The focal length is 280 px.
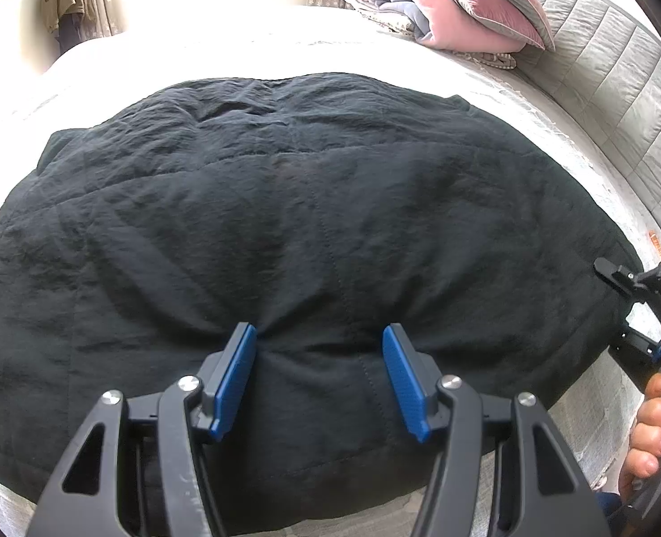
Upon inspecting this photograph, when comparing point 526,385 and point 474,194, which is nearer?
point 526,385

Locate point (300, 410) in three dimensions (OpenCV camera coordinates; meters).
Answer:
(-0.012, 0.059, 0.103)

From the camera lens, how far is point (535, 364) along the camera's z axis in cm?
11.8

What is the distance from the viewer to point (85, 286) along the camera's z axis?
0.11m

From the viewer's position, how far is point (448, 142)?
0.641 ft

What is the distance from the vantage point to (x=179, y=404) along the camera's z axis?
0.06m

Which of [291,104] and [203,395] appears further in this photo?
[291,104]

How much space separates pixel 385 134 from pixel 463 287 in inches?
5.09

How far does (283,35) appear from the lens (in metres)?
0.46

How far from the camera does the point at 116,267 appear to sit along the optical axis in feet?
0.38

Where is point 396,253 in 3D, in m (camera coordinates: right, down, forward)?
(0.034, -0.008, 0.138)

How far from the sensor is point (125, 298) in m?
0.11

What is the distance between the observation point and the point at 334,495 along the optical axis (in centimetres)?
8.6

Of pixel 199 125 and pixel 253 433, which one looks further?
pixel 199 125

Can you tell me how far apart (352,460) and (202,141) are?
218 millimetres

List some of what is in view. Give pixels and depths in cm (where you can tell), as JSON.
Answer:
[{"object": "pale bedspread", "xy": [530, 113]}, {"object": "large black quilted garment", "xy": [284, 230], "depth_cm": 14.1}, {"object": "padded grey headboard", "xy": [620, 91]}]

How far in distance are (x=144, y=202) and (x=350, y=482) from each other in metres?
0.18

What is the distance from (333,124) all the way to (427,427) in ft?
0.67
